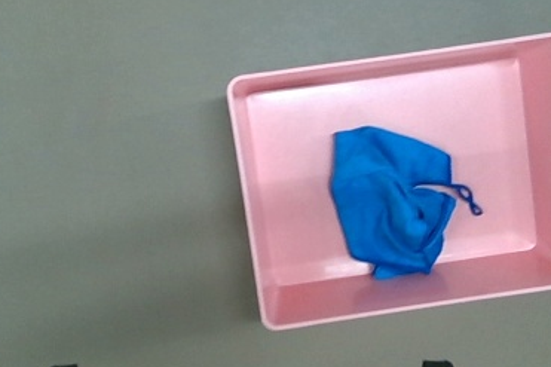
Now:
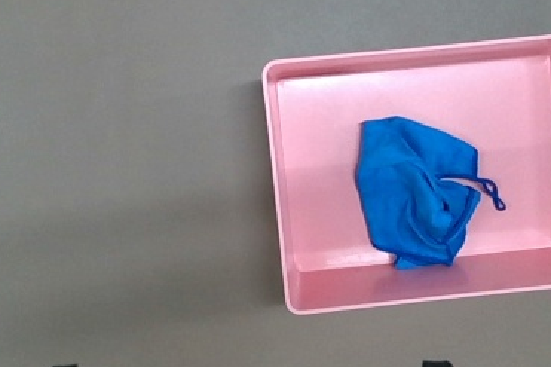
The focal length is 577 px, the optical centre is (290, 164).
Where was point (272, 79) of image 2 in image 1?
[239, 94]
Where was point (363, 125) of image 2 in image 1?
[335, 136]
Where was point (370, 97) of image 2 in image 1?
[341, 107]
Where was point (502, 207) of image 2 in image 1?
[479, 212]
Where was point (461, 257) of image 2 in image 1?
[439, 264]
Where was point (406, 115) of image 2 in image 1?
[377, 124]
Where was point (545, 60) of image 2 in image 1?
[514, 63]
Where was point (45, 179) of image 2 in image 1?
[18, 203]
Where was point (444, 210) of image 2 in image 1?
[419, 218]
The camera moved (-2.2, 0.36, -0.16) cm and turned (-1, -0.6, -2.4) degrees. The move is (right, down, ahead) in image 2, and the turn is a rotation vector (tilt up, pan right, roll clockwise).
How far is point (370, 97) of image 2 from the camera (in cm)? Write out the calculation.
In image 1: (341, 107)
Lens distortion: small
Without the rotation = (341, 107) rotated by (1, 0.6, 2.4) degrees = (350, 99)
Disparity in x = 350 - 370 = -20 px
Pixels from centre = 350 - 290 = 60 px
Depth = (focal length × move right - pixels from centre × move ahead) / disparity = (577 × (-2.2) - 60 × (-0.16)) / (-20) = (-1269.4 - (-9.6)) / (-20) = -1259.8 / (-20) = 63.0 cm
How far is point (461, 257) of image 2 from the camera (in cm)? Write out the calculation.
In image 1: (439, 264)
Lens distortion: small
Without the rotation = (439, 264) rotated by (1, 0.6, 2.4) degrees = (441, 260)
Disparity in x = 441 - 461 = -20 px
Pixels from centre = 441 - 290 = 151 px
Depth = (focal length × move right - pixels from centre × move ahead) / disparity = (577 × (-2.2) - 151 × (-0.16)) / (-20) = (-1269.4 - (-24.16)) / (-20) = -1245.24 / (-20) = 62.3 cm
